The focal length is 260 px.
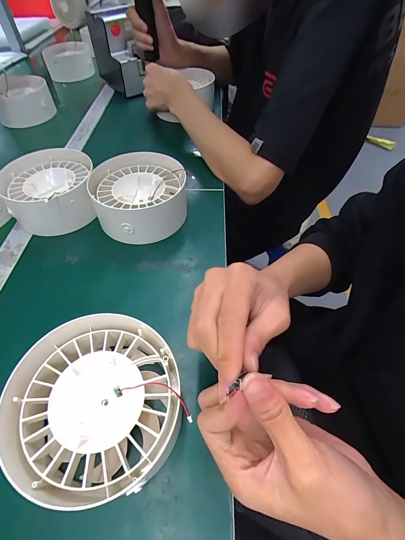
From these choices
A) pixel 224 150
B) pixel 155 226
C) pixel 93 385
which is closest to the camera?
pixel 93 385

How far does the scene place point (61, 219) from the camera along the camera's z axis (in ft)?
1.201

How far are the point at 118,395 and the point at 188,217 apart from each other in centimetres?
29.0

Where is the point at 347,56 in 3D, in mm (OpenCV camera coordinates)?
(200, -297, 403)

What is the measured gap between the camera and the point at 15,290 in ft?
1.061

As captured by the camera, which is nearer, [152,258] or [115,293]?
[115,293]

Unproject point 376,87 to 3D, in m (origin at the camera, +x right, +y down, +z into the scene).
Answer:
(0.308, -0.324, 0.517)

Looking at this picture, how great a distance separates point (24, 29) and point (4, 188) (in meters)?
1.085

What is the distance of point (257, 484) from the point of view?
5.86 inches

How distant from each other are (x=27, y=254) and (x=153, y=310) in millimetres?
218

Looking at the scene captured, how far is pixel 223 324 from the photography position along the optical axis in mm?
169

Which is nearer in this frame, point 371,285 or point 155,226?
point 371,285

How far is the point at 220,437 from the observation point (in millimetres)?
161

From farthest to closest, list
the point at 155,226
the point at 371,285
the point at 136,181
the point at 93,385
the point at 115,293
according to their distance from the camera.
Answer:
1. the point at 136,181
2. the point at 155,226
3. the point at 115,293
4. the point at 371,285
5. the point at 93,385

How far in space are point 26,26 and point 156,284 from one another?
4.369ft

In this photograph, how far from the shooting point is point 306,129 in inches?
17.48

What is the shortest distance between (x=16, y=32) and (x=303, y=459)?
1508 millimetres

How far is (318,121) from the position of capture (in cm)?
44.9

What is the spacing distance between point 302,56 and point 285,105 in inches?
2.44

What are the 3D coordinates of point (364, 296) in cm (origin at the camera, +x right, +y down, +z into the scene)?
(17.5, 3.1, 29.7)

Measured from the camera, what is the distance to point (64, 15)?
4.041 ft

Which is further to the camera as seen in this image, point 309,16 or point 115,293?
point 309,16

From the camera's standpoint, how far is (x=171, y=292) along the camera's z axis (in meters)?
0.333
